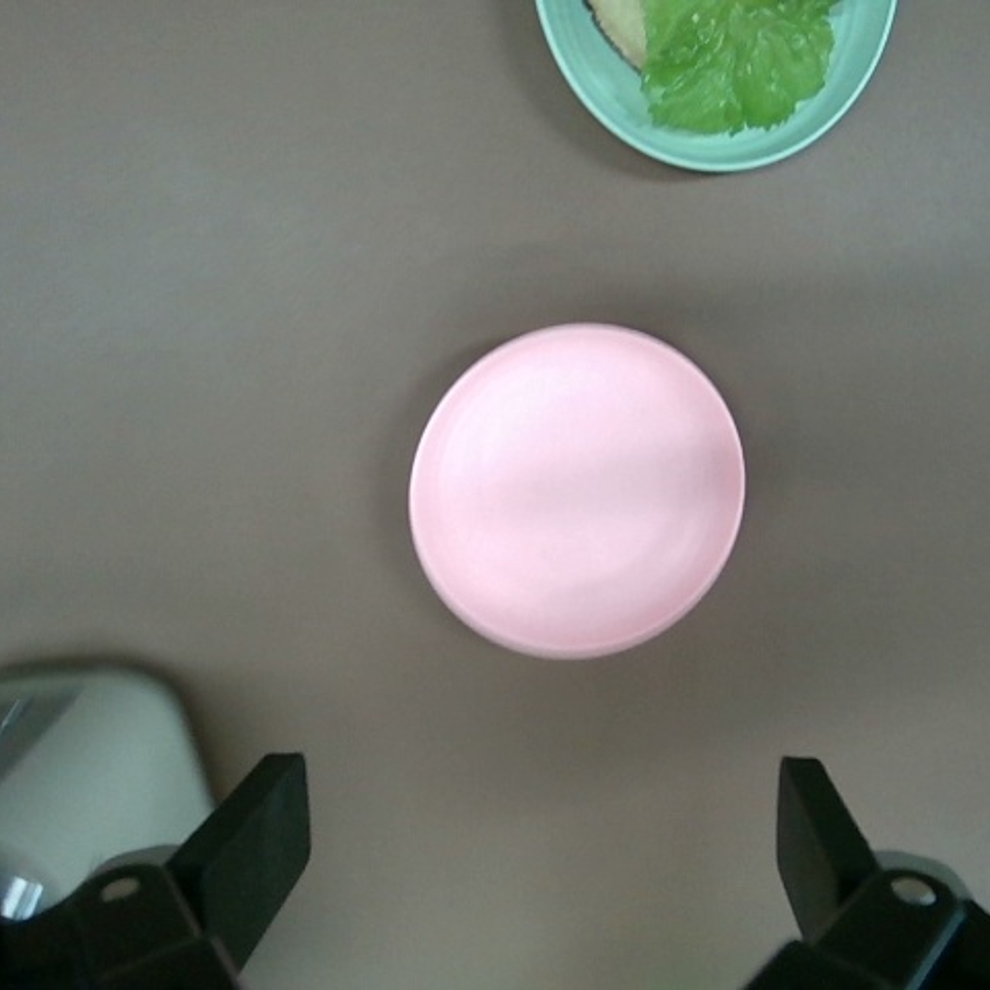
Find the depth of the pink plate seen at <578, 475>.
Answer:
48.8 centimeters
How broad is the pink plate seen at <578, 475>?
Answer:
20.0 centimeters
